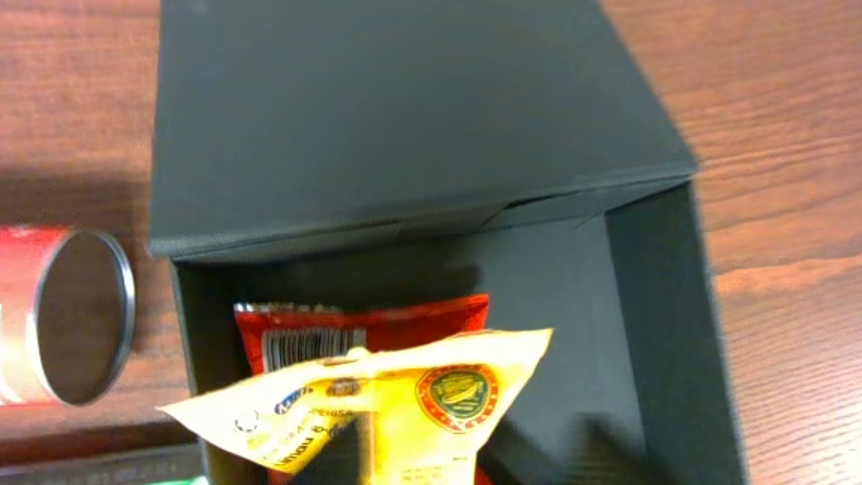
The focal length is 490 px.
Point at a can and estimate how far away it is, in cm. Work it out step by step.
Location: (62, 294)
Endpoints: (60, 228), (60, 403)
Span in pixels = 403 - 228 = 175 px
Actual span ~ 6.1 cm
Depth = focal length * actual span / span in pixels = 490 * 6.1 / 175 = 17.1 cm
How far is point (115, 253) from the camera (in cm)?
20.9
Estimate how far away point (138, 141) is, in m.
0.226
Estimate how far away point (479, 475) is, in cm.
23.9
